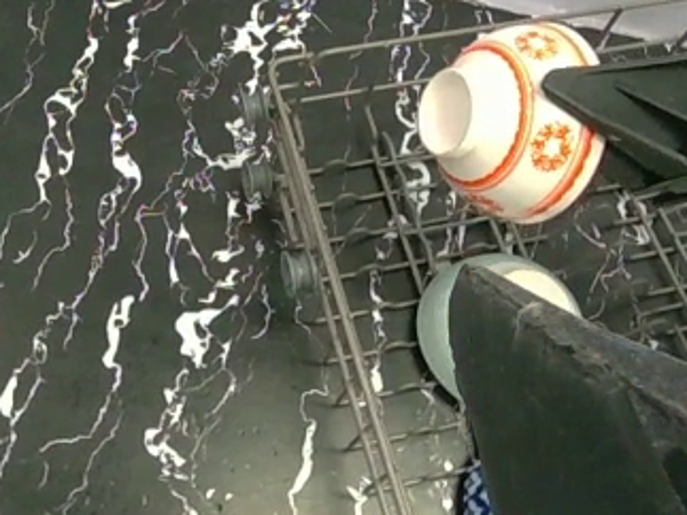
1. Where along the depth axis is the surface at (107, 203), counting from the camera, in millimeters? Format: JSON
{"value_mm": 600}
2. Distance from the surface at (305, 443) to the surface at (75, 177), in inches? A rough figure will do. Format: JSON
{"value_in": 10}
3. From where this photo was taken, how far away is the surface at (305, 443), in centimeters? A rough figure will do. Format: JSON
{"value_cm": 56}
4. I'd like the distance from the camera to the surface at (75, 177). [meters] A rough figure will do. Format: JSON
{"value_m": 0.60}
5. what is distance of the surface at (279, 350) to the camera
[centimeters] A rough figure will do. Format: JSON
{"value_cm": 58}
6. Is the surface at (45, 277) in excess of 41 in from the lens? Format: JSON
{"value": false}
